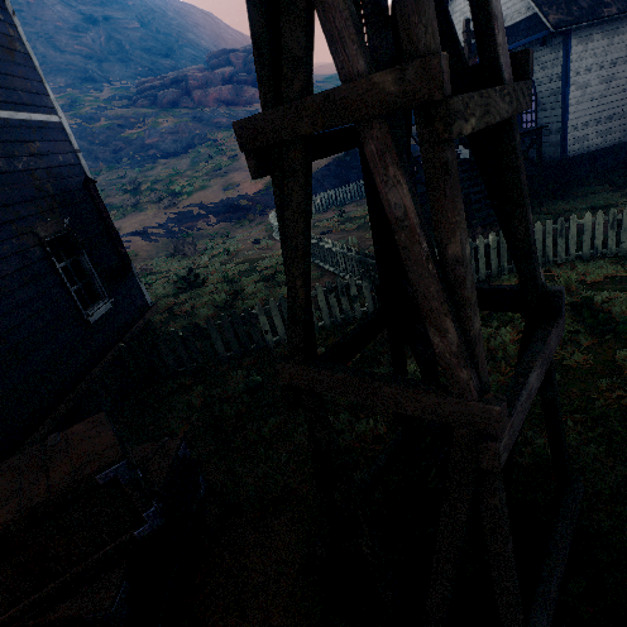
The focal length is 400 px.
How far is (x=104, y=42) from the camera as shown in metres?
59.7

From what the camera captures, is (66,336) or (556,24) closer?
(66,336)

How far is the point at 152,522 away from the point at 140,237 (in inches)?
935

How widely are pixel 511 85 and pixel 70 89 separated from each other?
62.6 metres

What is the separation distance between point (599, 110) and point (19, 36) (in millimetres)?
16797

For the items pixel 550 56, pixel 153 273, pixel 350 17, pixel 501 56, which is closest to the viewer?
pixel 350 17

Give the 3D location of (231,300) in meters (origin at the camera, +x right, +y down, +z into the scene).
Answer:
(-2.26, -0.34, 11.67)

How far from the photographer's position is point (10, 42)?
24.9 feet

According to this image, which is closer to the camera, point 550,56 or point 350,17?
point 350,17

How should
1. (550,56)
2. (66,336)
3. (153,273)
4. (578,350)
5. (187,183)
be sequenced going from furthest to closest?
(187,183)
(153,273)
(550,56)
(66,336)
(578,350)

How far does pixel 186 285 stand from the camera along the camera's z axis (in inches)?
575

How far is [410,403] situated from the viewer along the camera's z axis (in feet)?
6.73

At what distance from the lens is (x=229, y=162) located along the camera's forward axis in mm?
31942

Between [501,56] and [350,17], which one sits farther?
[501,56]

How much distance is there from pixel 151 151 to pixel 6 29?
34032mm

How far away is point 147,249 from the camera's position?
23731mm

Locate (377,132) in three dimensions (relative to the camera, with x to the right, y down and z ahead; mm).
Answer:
(264, -726, 1671)

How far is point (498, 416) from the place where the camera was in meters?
1.73

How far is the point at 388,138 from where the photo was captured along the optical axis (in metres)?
1.66

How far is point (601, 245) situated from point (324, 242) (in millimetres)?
7020

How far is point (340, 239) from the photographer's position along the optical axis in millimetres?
15936

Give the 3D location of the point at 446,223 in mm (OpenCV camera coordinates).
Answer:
(561, -374, 1683)

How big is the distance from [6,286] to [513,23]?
1835cm
